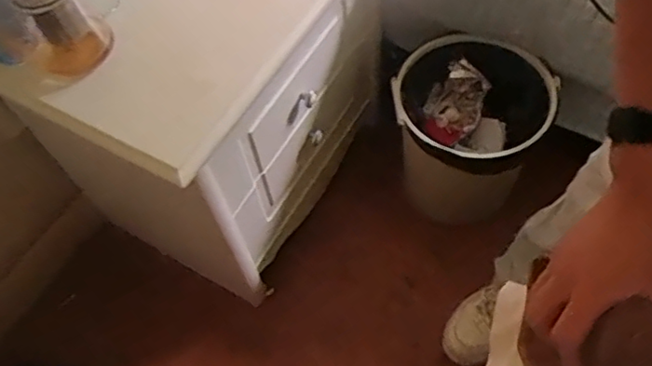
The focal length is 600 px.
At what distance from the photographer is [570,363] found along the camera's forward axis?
1.360 ft

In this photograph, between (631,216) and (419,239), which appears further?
(419,239)

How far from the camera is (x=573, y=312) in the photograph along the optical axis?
422 millimetres

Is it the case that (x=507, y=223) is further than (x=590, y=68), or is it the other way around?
(x=507, y=223)

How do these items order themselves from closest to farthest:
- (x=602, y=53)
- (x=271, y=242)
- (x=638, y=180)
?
(x=638, y=180), (x=602, y=53), (x=271, y=242)

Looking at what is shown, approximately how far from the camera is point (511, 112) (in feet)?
3.346

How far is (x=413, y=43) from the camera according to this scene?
1.008m

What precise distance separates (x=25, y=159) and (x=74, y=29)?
1.490 ft

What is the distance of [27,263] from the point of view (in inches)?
44.86

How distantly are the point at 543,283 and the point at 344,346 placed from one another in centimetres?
67.8

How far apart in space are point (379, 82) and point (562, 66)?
0.318 meters

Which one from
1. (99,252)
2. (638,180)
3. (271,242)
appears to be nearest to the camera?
(638,180)

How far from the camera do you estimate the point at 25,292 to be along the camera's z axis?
3.655ft

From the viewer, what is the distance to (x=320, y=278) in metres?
1.116

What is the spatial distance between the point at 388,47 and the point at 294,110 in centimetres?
26.3

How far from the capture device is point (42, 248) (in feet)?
3.778

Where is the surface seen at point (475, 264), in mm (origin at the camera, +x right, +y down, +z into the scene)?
(270, 146, 1078)

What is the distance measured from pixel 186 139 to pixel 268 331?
20.26 inches

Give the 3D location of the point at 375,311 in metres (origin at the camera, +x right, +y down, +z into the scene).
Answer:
(0.090, 0.232, 1.086)

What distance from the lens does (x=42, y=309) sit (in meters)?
1.110

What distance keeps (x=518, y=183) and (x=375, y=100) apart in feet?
1.001

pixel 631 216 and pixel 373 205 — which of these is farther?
pixel 373 205

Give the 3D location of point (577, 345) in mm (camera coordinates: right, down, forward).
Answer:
(176, 114, 416)
